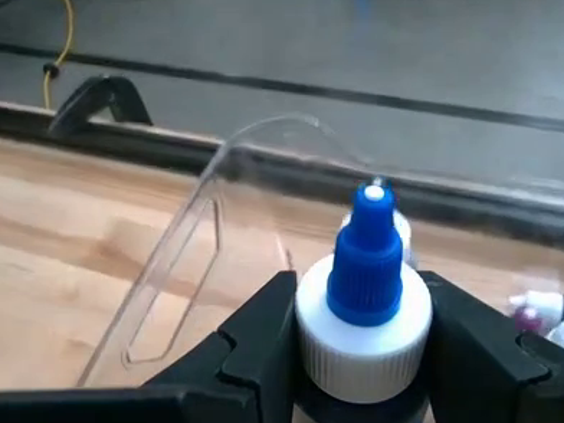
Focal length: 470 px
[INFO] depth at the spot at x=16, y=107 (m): 0.4
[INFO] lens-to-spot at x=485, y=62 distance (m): 2.0
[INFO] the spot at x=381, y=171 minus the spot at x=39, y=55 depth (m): -2.1
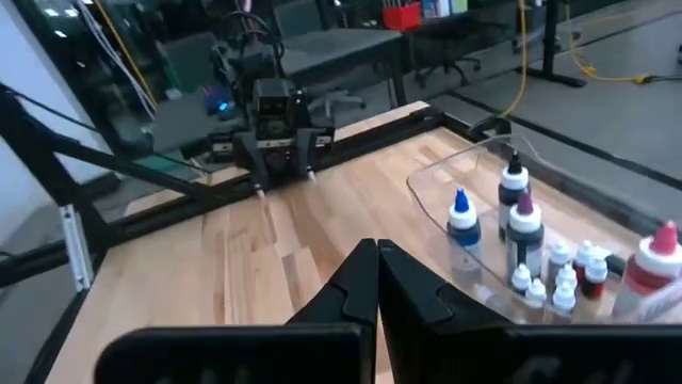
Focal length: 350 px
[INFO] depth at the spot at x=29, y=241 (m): 2.5
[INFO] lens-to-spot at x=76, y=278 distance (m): 0.6
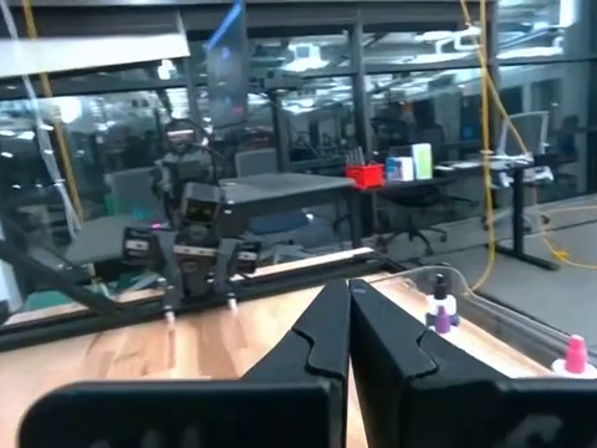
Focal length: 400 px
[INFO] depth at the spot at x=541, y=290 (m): 2.6
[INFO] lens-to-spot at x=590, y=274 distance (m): 2.7
